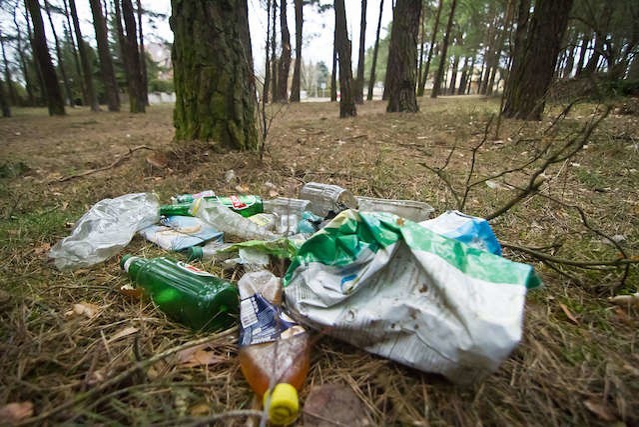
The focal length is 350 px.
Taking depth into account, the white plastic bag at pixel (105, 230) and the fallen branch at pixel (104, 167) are 799 millimetres apart.
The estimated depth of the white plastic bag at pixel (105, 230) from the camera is 946 millimetres.
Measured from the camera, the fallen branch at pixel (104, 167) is 1589 millimetres away.
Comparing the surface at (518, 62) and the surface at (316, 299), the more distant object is the surface at (518, 62).
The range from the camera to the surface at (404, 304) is 593 millimetres.
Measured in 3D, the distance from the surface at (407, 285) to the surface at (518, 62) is 2296 millimetres.
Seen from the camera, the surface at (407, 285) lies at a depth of 616 millimetres.
